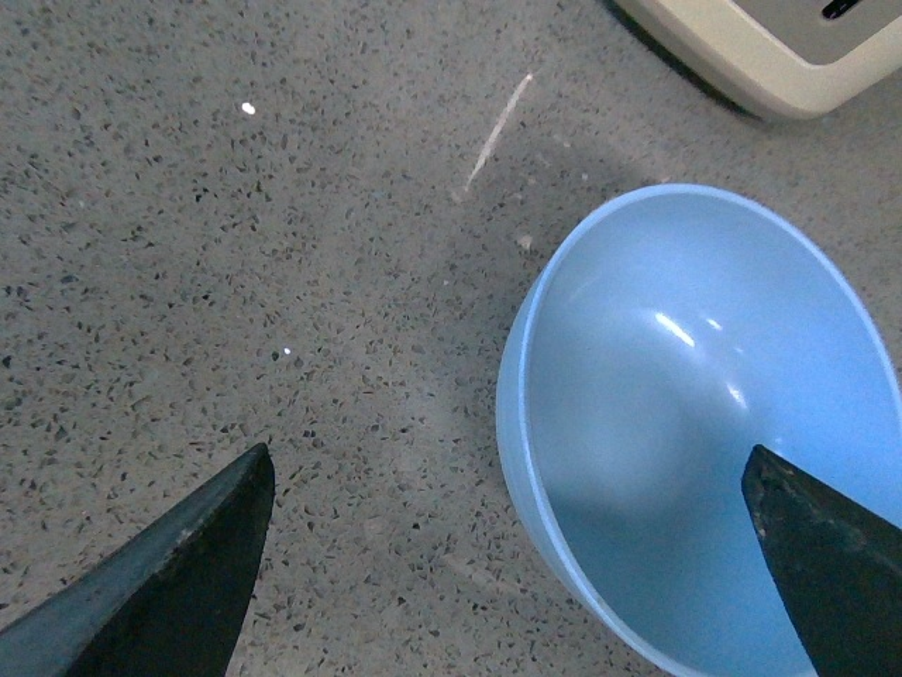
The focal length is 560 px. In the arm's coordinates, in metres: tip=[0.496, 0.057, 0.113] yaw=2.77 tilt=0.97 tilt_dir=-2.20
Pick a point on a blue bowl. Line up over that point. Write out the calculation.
Blue bowl: pixel (691, 425)
Going straight down, the gripper lands at: (386, 509)
Gap right in the picture ≈ 0.115 m
Gap up in the picture ≈ 0.036 m
Picture right, in the arm's axes = (cos(yaw), sin(yaw)) = (cos(2.77), sin(2.77)) = (-0.932, 0.363)
Picture up, in the arm's axes = (-sin(yaw), cos(yaw)) = (-0.363, -0.932)
Move = gap right · picture right + gap up · picture up = 0.115 · (-0.932, 0.363) + 0.036 · (-0.363, -0.932) = (-0.120, 0.008) m
Target = tip + move = (0.496, 0.057) + (-0.120, 0.008) = (0.376, 0.065) m
Length of the move = √((-0.120)² + 0.008²) = 0.120 m
Lined up before the move (within 0.02 m)? 0.120 ≥ 0.02, so no
